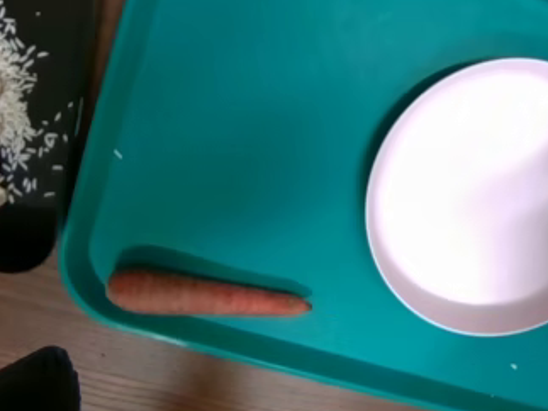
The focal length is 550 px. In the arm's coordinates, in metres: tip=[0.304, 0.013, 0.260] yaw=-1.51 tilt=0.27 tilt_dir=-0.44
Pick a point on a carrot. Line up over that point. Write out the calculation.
Carrot: at (153, 292)
Spot straight below the gripper: (284, 147)
Error right in the image ≈ -0.082 m
Error up in the image ≈ -0.087 m
Image right, in the arm's axes = (cos(yaw), sin(yaw)) = (cos(-1.51), sin(-1.51)) = (0.061, -0.998)
Image up, in the arm's axes = (-sin(yaw), cos(yaw)) = (0.998, 0.061)
Move = error right × image right + error up × image up = -0.082 × (0.061, -0.998) + (-0.087) × (0.998, 0.061) = (-0.092, 0.077) m
Target = tip + move = (0.304, 0.013) + (-0.092, 0.077) = (0.212, 0.090) m
Distance to move = √((-0.092)² + 0.077²) = 0.120 m
Lined up before moving (within 0.02 m)? 0.120 ≥ 0.02, so no
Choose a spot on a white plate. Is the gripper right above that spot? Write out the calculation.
White plate: at (503, 197)
Spot straight below the gripper: (284, 147)
Error right in the image ≈ 0.148 m
Error up in the image ≈ -0.035 m
Image right, in the arm's axes = (cos(yaw), sin(yaw)) = (cos(-1.51), sin(-1.51)) = (0.061, -0.998)
Image up, in the arm's axes = (-sin(yaw), cos(yaw)) = (0.998, 0.061)
Move = error right × image right + error up × image up = 0.148 × (0.061, -0.998) + (-0.035) × (0.998, 0.061) = (-0.026, -0.150) m
Target = tip + move = (0.304, 0.013) + (-0.026, -0.150) = (0.278, -0.137) m
Distance to move = √((-0.026)² + (-0.150)²) = 0.152 m
Lined up (within 0.02 m)? 0.152 ≥ 0.02, so no
